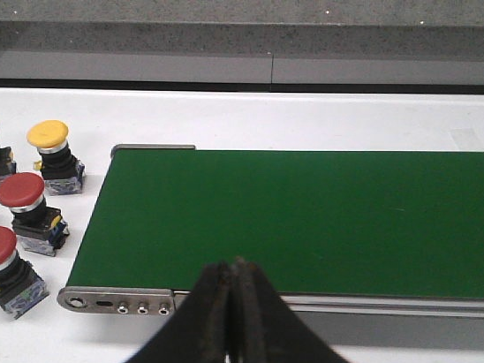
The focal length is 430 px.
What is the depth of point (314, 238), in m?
0.329
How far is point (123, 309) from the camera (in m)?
0.308
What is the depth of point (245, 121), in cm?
54.4
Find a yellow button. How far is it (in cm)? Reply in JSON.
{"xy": [47, 134], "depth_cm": 41.2}
